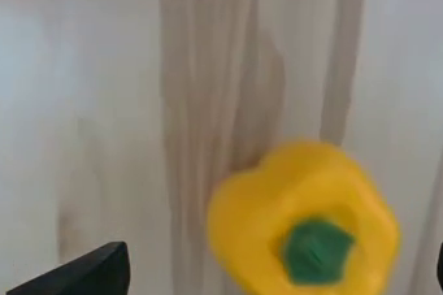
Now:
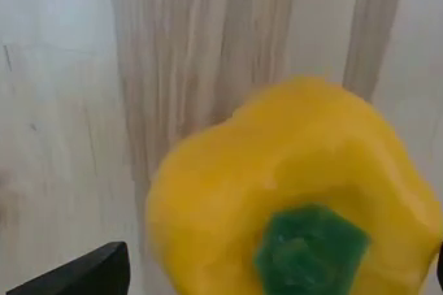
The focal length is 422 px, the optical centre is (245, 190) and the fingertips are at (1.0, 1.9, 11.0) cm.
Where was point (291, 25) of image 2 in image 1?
[283, 99]
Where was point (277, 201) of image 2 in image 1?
[294, 215]
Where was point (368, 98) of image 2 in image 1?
[341, 147]
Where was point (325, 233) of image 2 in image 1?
[326, 234]
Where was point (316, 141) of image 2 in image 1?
[317, 176]
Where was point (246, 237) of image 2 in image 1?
[274, 239]
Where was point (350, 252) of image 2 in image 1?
[343, 246]
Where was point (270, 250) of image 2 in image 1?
[292, 246]
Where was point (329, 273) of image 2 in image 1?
[331, 259]
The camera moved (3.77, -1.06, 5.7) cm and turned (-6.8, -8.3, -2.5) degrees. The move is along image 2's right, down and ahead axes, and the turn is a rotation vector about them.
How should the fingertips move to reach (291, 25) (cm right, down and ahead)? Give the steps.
Match in image 1: (283, 99)
Lens distortion: small
Without the rotation = (283, 99) rotated by (6.8, 8.3, 2.5) degrees = (354, 45)
Parallax in x = 354 - 291 = 63 px
Pixels from centre = 354 - 245 = 109 px
Depth = (focal length · move right - pixels from centre · move ahead) / parallax = (422 · 3.77 - 109 · 5.7) / 63 = (1590.94 - 621.3) / 63 = 969.64 / 63 = 15.4 cm
Right of the camera = (x - centre x) · depth / focal length = (291 - 245) · 15.4 / 422 = 1.7 cm
Down from the camera = (y - centre y) · depth / focal length = (25 - 190) · 15.4 / 422 = -6.0 cm
From the fingertips = (right, down, depth) - fingertips = (1.7, -6.0, 15.4) - (1.0, 1.9, 11.0) = (0.7, -7.9, 4.4) cm
Would the fingertips close on that exact spot? no
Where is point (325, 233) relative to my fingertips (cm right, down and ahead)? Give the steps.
Match in image 1: (326, 234)
Lens distortion: small
Without the rotation = (326, 234) rotated by (6.8, 8.3, 2.5) degrees = (390, 189)
Parallax in x = 390 - 325 = 65 px
Pixels from centre = 390 - 245 = 145 px
Depth = (focal length · move right - pixels from centre · move ahead) / parallax = (422 · 3.77 - 145 · 5.7) / 65 = (1590.94 - 826.5) / 65 = 764.44 / 65 = 11.8 cm
Right of the camera = (x - centre x) · depth / focal length = (325 - 245) · 11.8 / 422 = 2.2 cm
Down from the camera = (y - centre y) · depth / focal length = (233 - 190) · 11.8 / 422 = 1.2 cm
From the fingertips = (right, down, depth) - fingertips = (2.2, 1.2, 11.8) - (1.0, 1.9, 11.0) = (1.2, -0.7, 0.8) cm
Would the fingertips close on that exact spot? maybe
